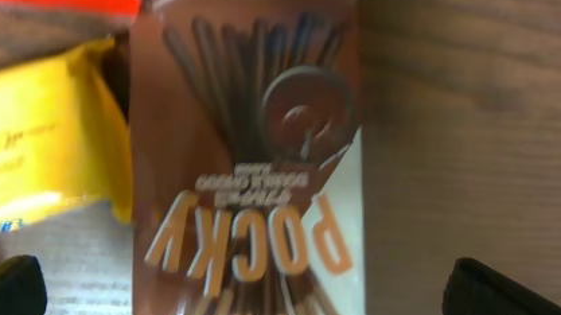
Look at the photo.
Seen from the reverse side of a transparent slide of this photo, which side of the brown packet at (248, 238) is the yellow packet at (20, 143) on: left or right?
Right

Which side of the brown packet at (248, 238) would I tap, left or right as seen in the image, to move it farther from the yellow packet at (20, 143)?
Left

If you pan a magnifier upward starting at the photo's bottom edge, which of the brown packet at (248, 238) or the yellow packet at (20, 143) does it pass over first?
The brown packet

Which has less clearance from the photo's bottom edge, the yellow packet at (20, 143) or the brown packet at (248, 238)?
The brown packet

